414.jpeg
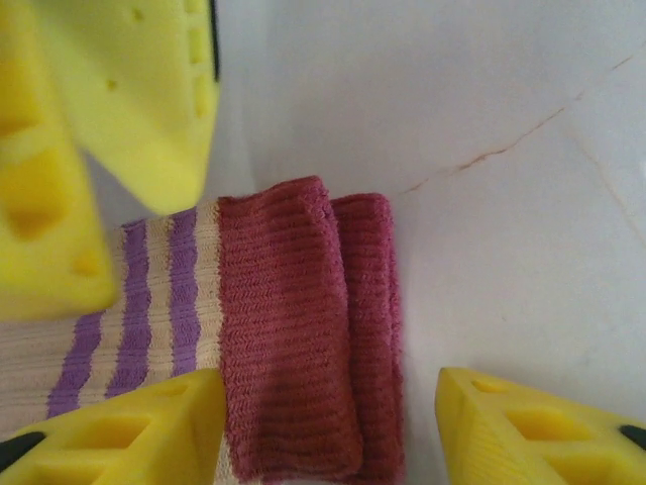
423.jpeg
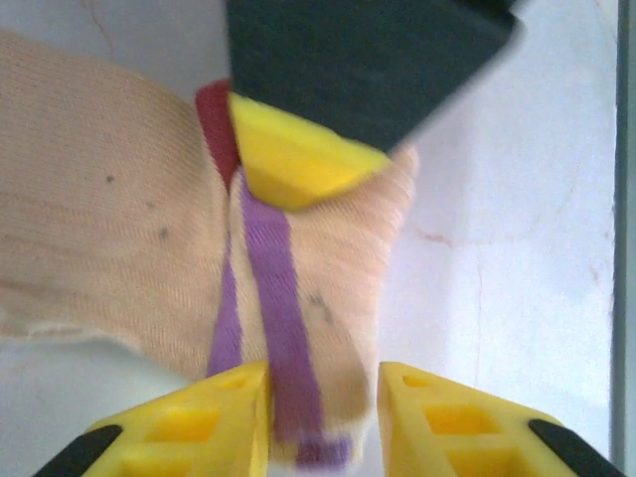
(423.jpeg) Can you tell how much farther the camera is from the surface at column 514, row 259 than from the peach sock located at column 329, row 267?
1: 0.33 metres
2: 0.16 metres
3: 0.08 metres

3: 0.08 metres

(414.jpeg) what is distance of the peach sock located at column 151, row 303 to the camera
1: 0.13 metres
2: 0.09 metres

1: 0.13 metres

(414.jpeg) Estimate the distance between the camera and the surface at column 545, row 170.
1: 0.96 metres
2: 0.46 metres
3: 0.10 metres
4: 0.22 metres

3: 0.10 metres

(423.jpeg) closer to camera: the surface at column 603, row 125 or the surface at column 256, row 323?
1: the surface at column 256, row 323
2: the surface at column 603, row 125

1: the surface at column 256, row 323

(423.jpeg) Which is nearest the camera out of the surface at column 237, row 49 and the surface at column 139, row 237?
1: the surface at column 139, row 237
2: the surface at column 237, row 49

2: the surface at column 237, row 49

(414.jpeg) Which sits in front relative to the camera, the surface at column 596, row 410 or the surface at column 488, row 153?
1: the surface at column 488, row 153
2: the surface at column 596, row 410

2: the surface at column 596, row 410

